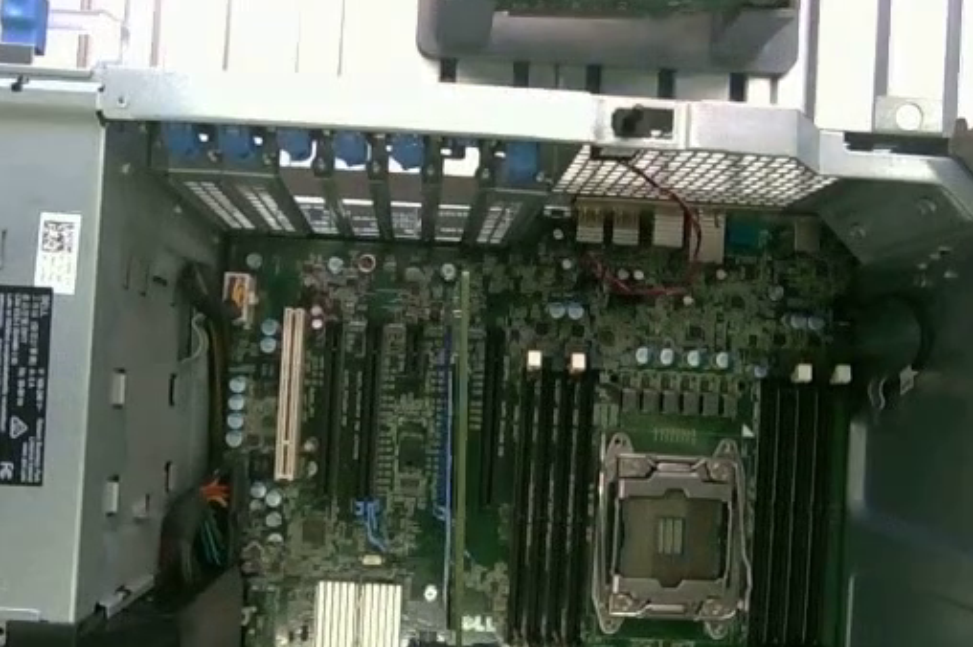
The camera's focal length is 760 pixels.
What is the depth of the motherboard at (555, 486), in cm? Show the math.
True size ~ 31.3 cm
Edge pixels: (227, 471), (839, 500)
Size in the image = sqrt((839 - 227)**2 + (500 - 471)**2) = 613 px
Depth = focal length * true size / size in the image = 760 * 31.3 / 613 = 38.8 cm
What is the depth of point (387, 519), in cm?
38.9
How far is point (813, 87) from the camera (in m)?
0.414
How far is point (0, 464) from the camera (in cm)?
24.2
